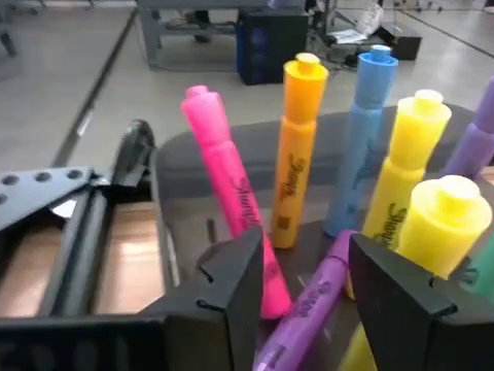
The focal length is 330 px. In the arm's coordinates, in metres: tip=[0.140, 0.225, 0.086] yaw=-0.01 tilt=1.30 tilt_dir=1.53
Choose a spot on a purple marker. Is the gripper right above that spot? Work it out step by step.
Purple marker: pixel (282, 351)
Spot straight below the gripper: (287, 345)
Error right in the picture: about -0.003 m
Error up in the picture: about -0.003 m
Picture right, in the arm's axes = (cos(yaw), sin(yaw)) = (cos(-0.01), sin(-0.01)) = (1.000, -0.010)
Picture up, in the arm's axes = (-sin(yaw), cos(yaw)) = (0.010, 1.000)
Move = error right * picture right + error up * picture up = -0.003 * (1.000, -0.010) + (-0.003) * (0.010, 1.000) = (-0.003, -0.003) m
Goal = tip + move = (0.140, 0.225) + (-0.003, -0.003) = (0.137, 0.222) m
Distance to move = sqrt((-0.003)^2 + (-0.003)^2) = 0.004 m
Lined up (within 0.02 m)? 0.004 < 0.02, so yes
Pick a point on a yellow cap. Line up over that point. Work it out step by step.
Yellow cap: pixel (306, 80)
Spot straight below the gripper: (287, 345)
Error right in the picture: about -0.001 m
Error up in the picture: about 0.066 m
Picture right, in the arm's axes = (cos(yaw), sin(yaw)) = (cos(-0.01), sin(-0.01)) = (1.000, -0.010)
Picture up, in the arm's axes = (-sin(yaw), cos(yaw)) = (0.010, 1.000)
Move = error right * picture right + error up * picture up = -0.001 * (1.000, -0.010) + 0.066 * (0.010, 1.000) = (0.000, 0.066) m
Goal = tip + move = (0.140, 0.225) + (0.000, 0.066) = (0.140, 0.291) m
Distance to move = sqrt(0.000^2 + 0.066^2) = 0.066 m
Already lined up (within 0.02 m)? 0.066 >= 0.02, so no
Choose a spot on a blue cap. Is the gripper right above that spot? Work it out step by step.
Blue cap: pixel (376, 68)
Spot straight below the gripper: (287, 345)
Error right in the picture: about 0.032 m
Error up in the picture: about 0.079 m
Picture right, in the arm's axes = (cos(yaw), sin(yaw)) = (cos(-0.01), sin(-0.01)) = (1.000, -0.010)
Picture up, in the arm's axes = (-sin(yaw), cos(yaw)) = (0.010, 1.000)
Move = error right * picture right + error up * picture up = 0.032 * (1.000, -0.010) + 0.079 * (0.010, 1.000) = (0.033, 0.079) m
Goal = tip + move = (0.140, 0.225) + (0.033, 0.079) = (0.173, 0.304) m
Distance to move = sqrt(0.033^2 + 0.079^2) = 0.086 m
Lined up (within 0.02 m)? 0.086 >= 0.02, so no
